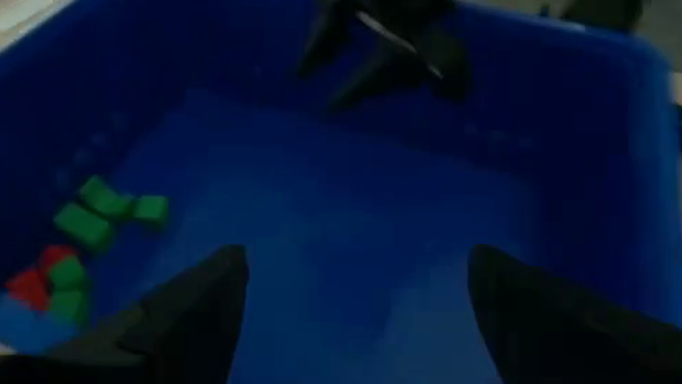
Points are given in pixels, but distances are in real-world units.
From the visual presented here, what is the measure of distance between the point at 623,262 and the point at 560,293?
314 millimetres

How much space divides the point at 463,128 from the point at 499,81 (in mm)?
77

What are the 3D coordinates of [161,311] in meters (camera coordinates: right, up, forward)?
(-0.028, -0.019, 0.069)

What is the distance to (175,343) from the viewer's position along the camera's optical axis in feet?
0.216

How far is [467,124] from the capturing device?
1.773ft

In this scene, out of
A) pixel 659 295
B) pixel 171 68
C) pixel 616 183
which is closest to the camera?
pixel 659 295

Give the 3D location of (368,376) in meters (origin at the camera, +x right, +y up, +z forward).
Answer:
(0.024, -0.170, 0.417)

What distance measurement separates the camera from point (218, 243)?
0.500m

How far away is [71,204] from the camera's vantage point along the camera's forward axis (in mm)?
484

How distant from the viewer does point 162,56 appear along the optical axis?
574 millimetres

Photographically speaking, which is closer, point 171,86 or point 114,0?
point 114,0

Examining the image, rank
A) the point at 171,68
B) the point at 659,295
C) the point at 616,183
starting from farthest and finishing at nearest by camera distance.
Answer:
the point at 171,68 > the point at 616,183 > the point at 659,295

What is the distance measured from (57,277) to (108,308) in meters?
0.057

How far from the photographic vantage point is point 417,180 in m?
0.564

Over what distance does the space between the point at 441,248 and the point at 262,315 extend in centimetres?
20.7

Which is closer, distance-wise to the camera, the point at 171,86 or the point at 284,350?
the point at 284,350

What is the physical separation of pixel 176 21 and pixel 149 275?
33.3 centimetres

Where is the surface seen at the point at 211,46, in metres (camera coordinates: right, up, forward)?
(-0.178, 0.200, 0.606)

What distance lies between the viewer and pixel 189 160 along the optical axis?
22.55 inches

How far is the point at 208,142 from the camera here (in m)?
0.596

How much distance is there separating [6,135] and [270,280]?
0.287 metres

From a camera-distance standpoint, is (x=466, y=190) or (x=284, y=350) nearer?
(x=284, y=350)

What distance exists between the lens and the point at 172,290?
0.077 m
